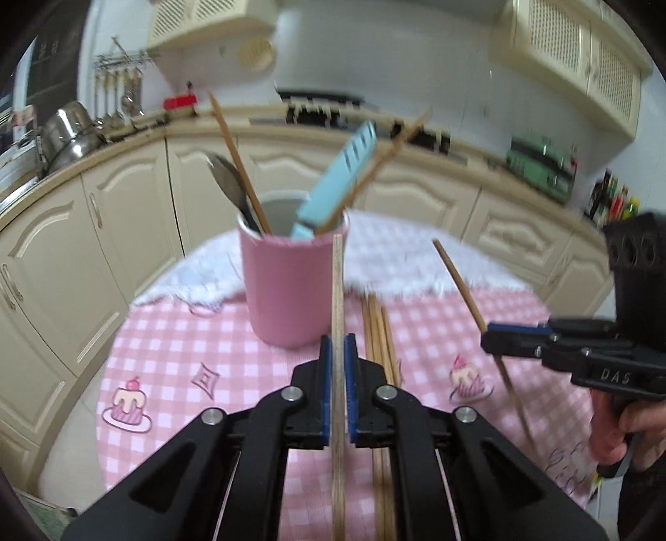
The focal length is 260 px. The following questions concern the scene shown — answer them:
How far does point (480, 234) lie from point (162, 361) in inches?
33.56

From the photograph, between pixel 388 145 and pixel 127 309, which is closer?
pixel 388 145

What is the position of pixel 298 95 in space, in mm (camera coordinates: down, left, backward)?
(-645, 131, -726)

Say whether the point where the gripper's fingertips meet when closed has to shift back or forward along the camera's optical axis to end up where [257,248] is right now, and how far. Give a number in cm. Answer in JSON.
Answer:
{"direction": "forward", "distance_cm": 2.3}

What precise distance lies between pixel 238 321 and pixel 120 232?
93.9cm

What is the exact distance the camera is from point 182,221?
1.054m

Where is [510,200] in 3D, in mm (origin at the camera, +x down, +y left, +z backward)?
(-237, -533, -624)

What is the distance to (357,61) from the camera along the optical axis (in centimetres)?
90.5

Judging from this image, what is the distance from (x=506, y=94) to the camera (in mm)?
775

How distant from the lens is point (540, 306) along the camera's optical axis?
1.008 feet

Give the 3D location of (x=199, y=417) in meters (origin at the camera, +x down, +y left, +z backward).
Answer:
(0.043, 0.042, -0.063)

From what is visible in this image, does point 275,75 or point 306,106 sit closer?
point 306,106

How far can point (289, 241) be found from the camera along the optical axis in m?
0.150

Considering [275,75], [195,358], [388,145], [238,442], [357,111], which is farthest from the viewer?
[275,75]

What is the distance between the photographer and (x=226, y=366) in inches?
7.55

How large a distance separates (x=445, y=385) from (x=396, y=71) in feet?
4.239

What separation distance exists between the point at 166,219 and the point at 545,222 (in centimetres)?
152.8

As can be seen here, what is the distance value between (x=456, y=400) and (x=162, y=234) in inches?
49.58

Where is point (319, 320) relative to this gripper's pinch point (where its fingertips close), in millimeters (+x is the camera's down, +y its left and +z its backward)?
(0, 13, -79)

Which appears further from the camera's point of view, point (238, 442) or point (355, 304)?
point (355, 304)

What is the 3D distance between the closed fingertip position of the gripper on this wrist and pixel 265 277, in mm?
69

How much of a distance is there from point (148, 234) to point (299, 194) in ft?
3.496

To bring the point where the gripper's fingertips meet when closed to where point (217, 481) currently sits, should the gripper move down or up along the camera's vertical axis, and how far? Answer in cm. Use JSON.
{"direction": "down", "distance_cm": 2.0}

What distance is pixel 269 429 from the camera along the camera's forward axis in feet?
0.204

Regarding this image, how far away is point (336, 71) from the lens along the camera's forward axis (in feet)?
3.152

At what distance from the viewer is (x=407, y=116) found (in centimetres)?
102.7

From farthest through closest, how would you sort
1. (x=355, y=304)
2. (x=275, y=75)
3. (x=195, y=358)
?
(x=275, y=75) > (x=355, y=304) > (x=195, y=358)
